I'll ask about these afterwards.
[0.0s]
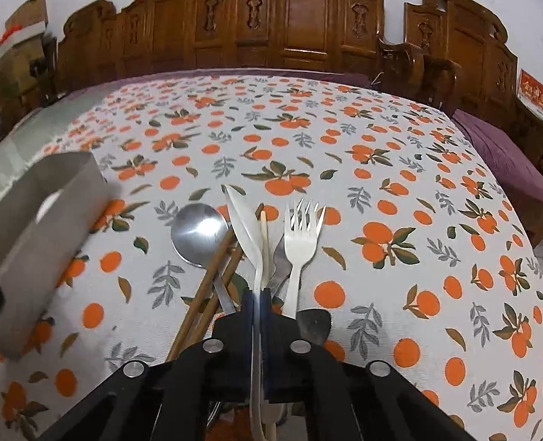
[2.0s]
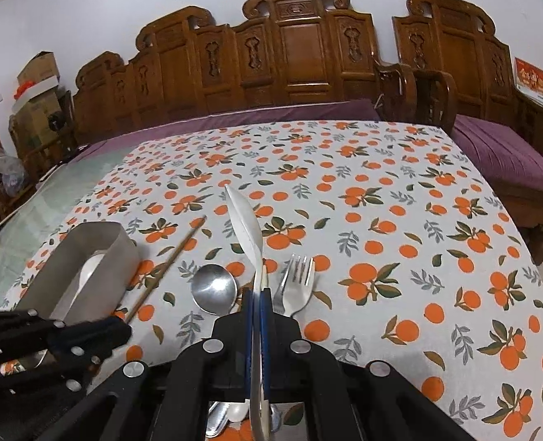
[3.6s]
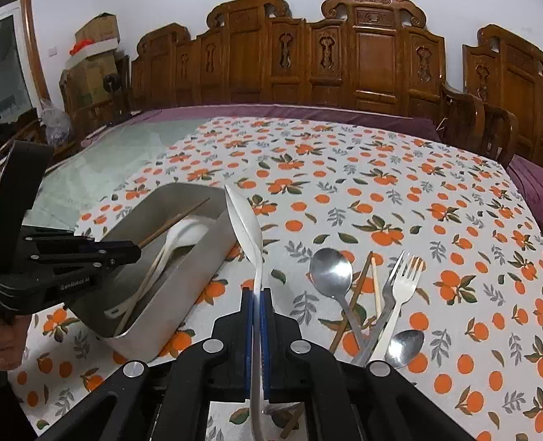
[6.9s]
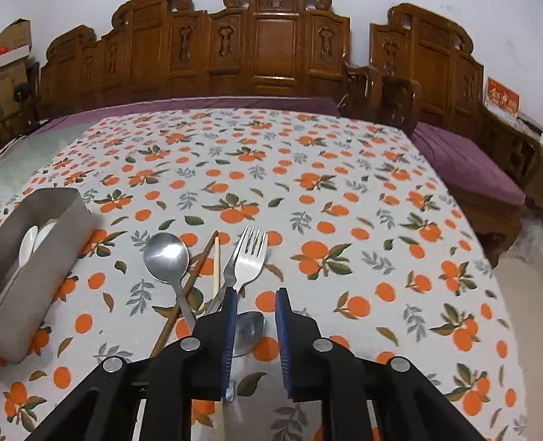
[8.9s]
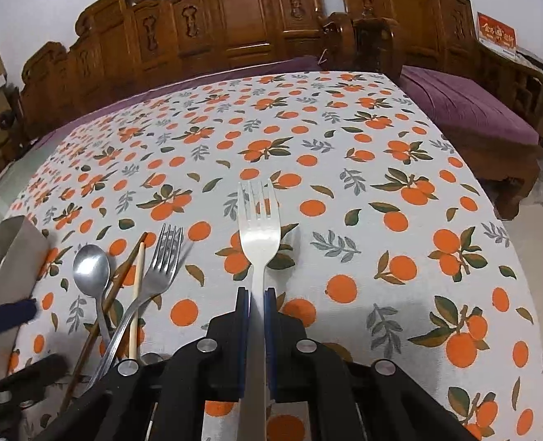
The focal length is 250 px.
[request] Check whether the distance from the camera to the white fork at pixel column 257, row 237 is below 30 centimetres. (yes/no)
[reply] Yes.
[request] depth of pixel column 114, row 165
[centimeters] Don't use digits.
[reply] Thirty-three centimetres.
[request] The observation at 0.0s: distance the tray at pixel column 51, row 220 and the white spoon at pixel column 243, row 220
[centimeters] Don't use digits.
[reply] Sixteen centimetres.
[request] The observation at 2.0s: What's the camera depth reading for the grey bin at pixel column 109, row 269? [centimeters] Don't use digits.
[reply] Twenty-three centimetres.
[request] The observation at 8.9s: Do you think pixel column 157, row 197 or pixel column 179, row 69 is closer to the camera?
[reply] Pixel column 157, row 197.
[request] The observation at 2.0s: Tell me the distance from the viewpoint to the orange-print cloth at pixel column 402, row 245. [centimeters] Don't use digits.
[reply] Twenty-five centimetres.
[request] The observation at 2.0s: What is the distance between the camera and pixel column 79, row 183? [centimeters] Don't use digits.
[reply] Sixty centimetres.
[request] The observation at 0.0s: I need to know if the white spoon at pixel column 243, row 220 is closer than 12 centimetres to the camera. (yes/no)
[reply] No.
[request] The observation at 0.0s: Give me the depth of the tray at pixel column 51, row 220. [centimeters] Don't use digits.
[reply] Fifteen centimetres.
